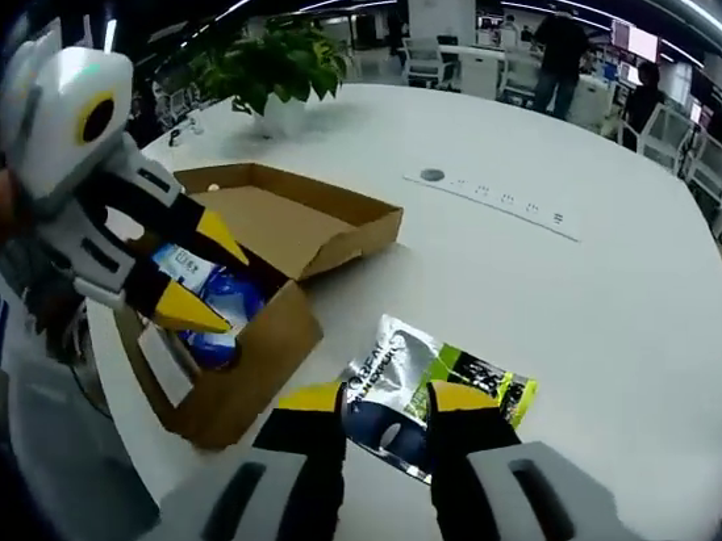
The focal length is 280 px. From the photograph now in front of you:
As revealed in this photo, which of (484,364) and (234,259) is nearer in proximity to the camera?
(234,259)

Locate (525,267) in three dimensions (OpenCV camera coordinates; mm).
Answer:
(191, -3, 282)

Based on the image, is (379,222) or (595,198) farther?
(595,198)

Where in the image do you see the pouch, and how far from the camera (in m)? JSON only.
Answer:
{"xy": [410, 356], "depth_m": 0.239}

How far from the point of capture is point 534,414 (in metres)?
0.18

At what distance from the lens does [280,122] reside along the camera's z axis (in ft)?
2.01

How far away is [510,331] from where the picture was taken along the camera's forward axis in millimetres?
236

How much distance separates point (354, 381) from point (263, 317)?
0.333 feet

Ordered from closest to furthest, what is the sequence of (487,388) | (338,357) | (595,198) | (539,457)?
(539,457), (487,388), (338,357), (595,198)

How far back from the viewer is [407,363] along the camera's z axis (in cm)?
23.5

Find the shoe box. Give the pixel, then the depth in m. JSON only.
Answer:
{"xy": [246, 359], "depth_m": 0.183}

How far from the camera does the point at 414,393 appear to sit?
216 mm

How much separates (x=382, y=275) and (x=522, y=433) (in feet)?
0.71

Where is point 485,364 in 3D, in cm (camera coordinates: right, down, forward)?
(11.0, 8.6, 22.0)

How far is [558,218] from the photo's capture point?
1.069ft

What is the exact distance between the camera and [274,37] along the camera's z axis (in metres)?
0.43

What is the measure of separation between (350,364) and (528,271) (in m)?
0.22

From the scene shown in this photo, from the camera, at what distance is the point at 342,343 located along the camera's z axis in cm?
25.8

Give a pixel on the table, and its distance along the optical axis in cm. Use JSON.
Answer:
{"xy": [595, 305], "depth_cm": 23.0}

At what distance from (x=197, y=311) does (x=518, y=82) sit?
10.518 ft
